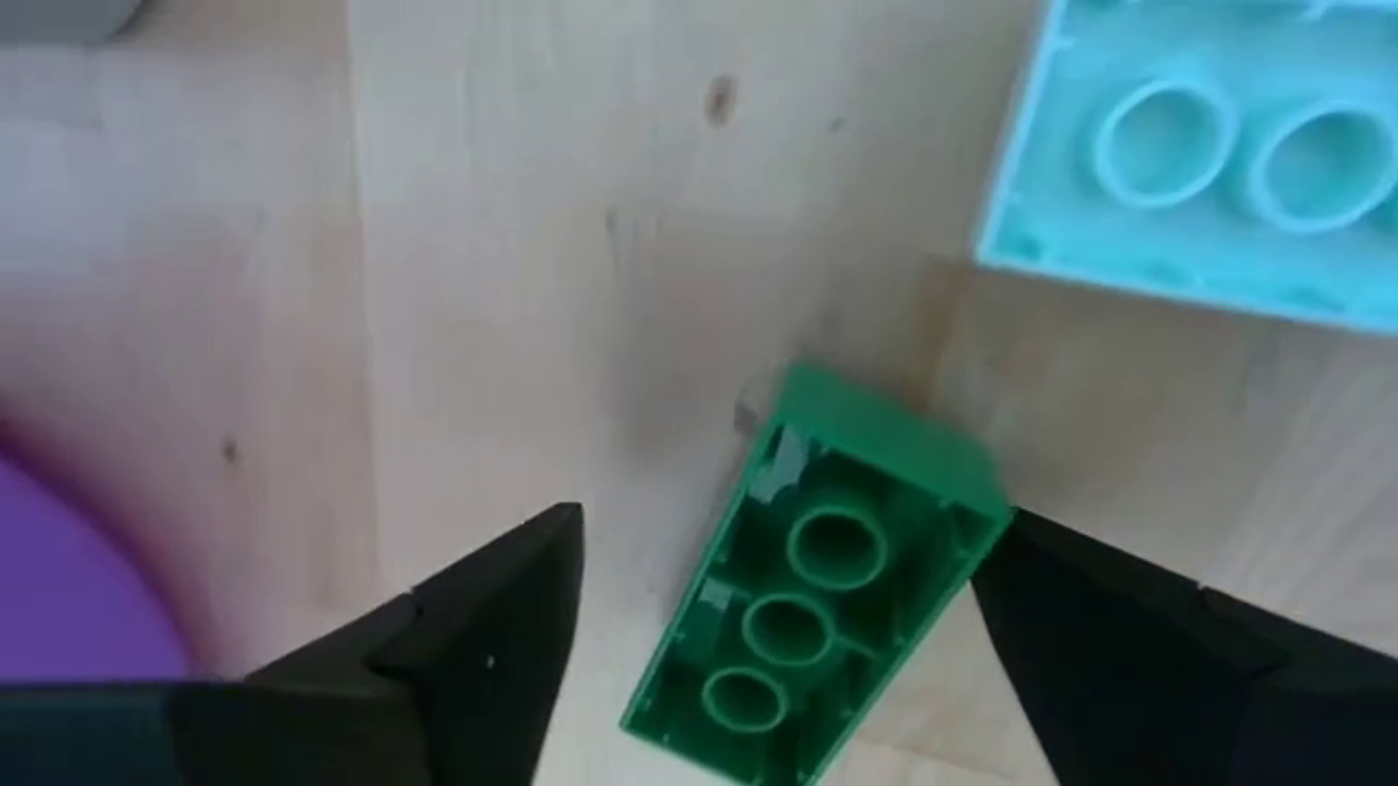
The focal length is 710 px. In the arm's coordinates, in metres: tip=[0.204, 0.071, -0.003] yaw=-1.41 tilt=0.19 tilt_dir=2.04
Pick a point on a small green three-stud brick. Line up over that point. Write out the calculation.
Small green three-stud brick: at (820, 577)
Going straight down, the gripper lands at: (770, 523)
Gap right in the picture ~ 0.008 m
Gap up in the picture ~ 0.003 m
Picture right, in the arm's axes = (cos(yaw), sin(yaw)) = (cos(-1.41), sin(-1.41)) = (0.160, -0.987)
Picture up, in the arm's axes = (-sin(yaw), cos(yaw)) = (0.987, 0.160)
Move = gap right * picture right + gap up * picture up = 0.008 * (0.160, -0.987) + 0.003 * (0.987, 0.160) = (0.004, -0.007) m
Goal = tip + move = (0.204, 0.071) + (0.004, -0.007) = (0.208, 0.064) m
Length of the move = sqrt(0.004**2 + (-0.007)**2) = 0.008 m
Lined up already (within 0.02 m)? 0.008 < 0.02, so yes
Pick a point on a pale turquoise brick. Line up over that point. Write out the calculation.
Pale turquoise brick: at (1189, 151)
Going straight down, the gripper lands at: (770, 523)
Gap right in the picture ~ 0.043 m
Gap up in the picture ~ 0.056 m
Picture right, in the arm's axes = (cos(yaw), sin(yaw)) = (cos(-1.41), sin(-1.41)) = (0.160, -0.987)
Picture up, in the arm's axes = (-sin(yaw), cos(yaw)) = (0.987, 0.160)
Move = gap right * picture right + gap up * picture up = 0.043 * (0.160, -0.987) + 0.056 * (0.987, 0.160) = (0.062, -0.033) m
Goal = tip + move = (0.204, 0.071) + (0.062, -0.033) = (0.266, 0.038) m
Length of the move = sqrt(0.062**2 + (-0.033)**2) = 0.070 m
Lined up already (within 0.02 m)? 0.070 >= 0.02, so no
